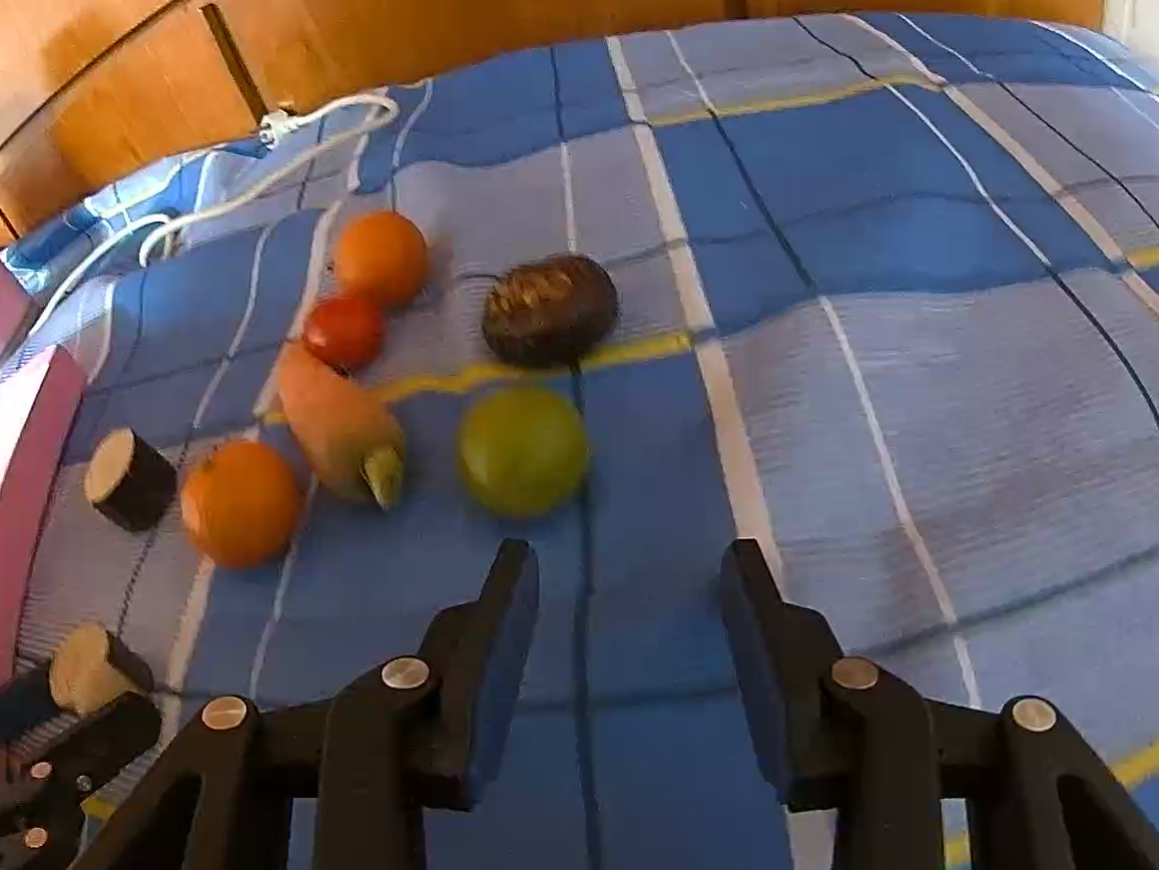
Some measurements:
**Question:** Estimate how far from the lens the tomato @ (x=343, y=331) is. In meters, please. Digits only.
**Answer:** 0.206

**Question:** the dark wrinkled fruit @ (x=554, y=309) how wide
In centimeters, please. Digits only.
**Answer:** 4.3

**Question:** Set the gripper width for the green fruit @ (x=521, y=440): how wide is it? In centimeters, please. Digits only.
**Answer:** 3.2

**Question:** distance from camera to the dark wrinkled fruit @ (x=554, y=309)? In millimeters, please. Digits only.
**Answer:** 184

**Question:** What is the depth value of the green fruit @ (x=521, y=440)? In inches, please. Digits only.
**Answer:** 5.7

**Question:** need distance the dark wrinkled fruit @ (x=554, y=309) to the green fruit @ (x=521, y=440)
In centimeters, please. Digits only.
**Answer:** 5.3

